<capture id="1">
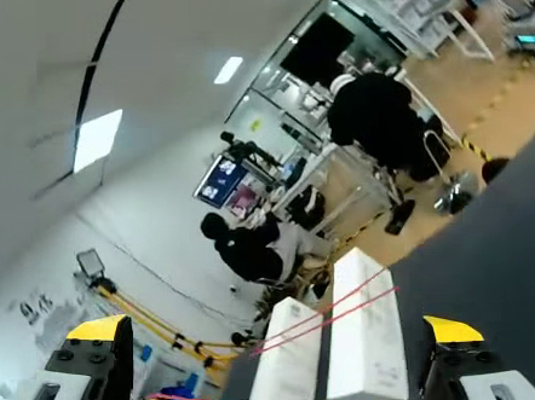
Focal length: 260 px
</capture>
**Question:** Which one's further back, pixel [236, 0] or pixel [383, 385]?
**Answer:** pixel [236, 0]

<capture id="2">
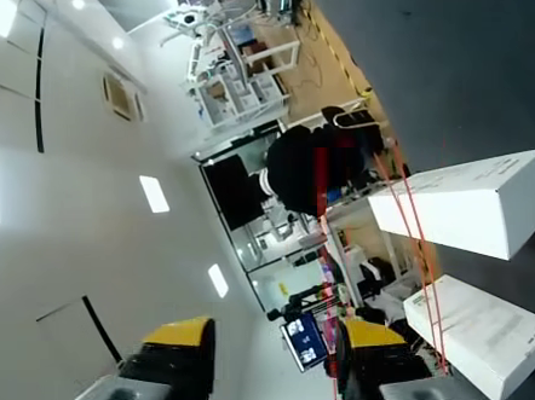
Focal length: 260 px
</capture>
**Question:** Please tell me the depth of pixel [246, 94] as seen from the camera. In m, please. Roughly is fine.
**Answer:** 4.3

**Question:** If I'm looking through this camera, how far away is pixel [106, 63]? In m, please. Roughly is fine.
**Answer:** 3.2

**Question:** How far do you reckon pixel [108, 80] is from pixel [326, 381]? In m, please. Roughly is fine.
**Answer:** 5.4

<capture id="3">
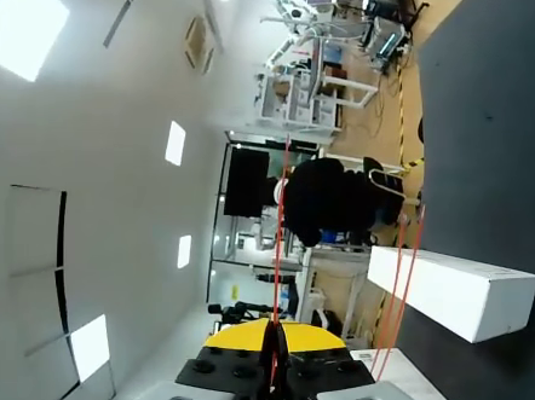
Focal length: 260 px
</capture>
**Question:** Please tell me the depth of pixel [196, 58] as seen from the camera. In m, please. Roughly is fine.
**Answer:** 3.6

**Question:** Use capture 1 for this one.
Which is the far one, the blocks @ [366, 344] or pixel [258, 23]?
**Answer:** pixel [258, 23]

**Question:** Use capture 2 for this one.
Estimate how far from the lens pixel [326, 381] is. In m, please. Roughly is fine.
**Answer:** 2.7

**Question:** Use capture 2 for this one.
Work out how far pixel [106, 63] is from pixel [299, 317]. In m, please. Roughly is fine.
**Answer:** 4.6

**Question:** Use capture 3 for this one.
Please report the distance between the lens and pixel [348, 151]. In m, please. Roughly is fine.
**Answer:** 3.7

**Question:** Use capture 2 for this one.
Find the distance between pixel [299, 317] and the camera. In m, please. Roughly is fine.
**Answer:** 2.3

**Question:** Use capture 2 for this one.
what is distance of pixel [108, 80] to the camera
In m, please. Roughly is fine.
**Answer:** 3.1

